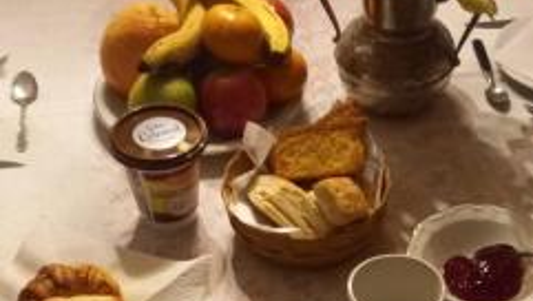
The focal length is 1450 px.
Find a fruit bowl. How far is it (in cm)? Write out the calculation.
Pixel: (213, 147)
Edge pixels: (93, 107), (299, 120)
Size in pixels = √((299 − 93)² + (120 − 107)²) = 206 px
Actual size ≈ 22.7 cm
Distance from the camera = focal length × actual size / size in pixels = 1450 × 22.7 / 206 = 159.8 cm
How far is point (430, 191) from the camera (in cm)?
149.2
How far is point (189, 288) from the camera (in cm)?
134.6
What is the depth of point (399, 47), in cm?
154.5
